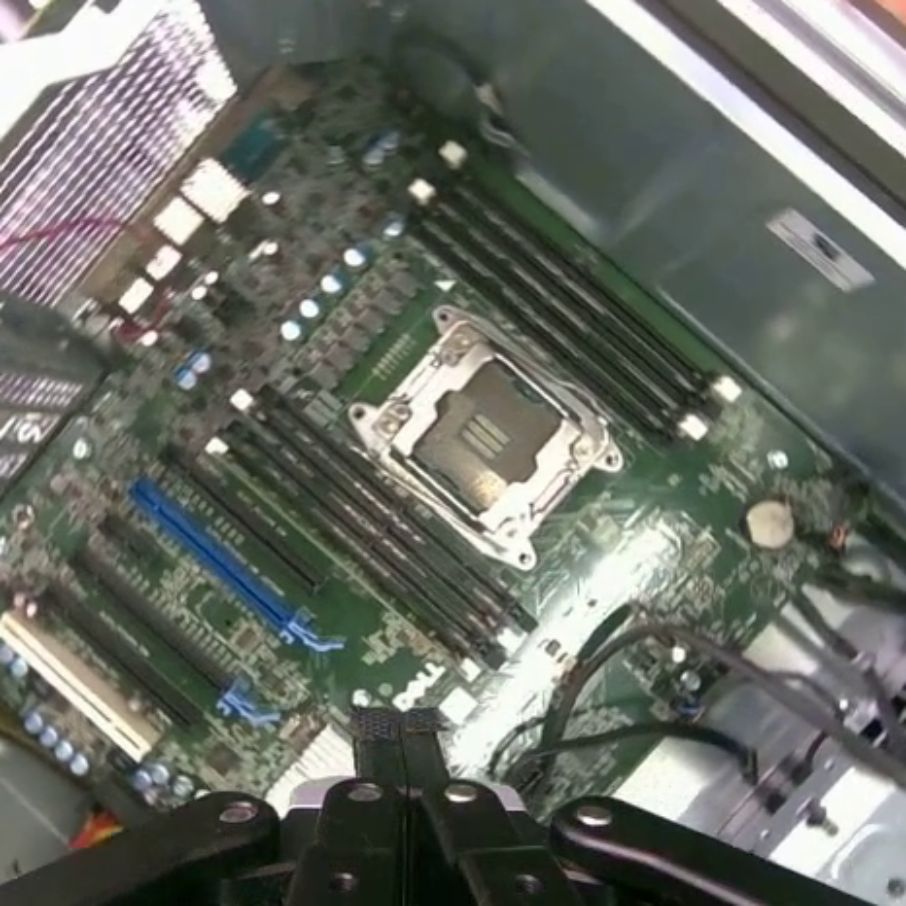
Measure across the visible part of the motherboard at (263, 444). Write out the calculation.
Real span ~ 25.2 cm
Edges: (84, 310), (563, 669)
Span in pixels = sqrt((563 - 84)**2 + (669 - 310)**2) = 599 px
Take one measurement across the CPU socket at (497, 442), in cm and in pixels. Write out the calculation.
Real span ~ 8.3 cm
Edges: (413, 368), (560, 498)
Span in pixels = sqrt((560 - 413)**2 + (498 - 368)**2) = 196 px
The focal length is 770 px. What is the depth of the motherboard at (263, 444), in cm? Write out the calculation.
Depth = focal length * real span / span in pixels = 770 * 25.2 / 599 = 32.4 cm
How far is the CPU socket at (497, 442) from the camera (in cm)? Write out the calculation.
Depth = focal length * real span / span in pixels = 770 * 8.3 / 196 = 32.6 cm
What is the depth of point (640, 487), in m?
0.33
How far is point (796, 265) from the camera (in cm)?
22.9
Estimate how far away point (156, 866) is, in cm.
8.2
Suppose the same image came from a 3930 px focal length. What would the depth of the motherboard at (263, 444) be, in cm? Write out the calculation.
Depth = focal length * real span / span in pixels = 3930 * 25.2 / 599 = 165.3 cm
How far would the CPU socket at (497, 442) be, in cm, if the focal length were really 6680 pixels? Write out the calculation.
Depth = focal length * real span / span in pixels = 6680 * 8.3 / 196 = 282.9 cm
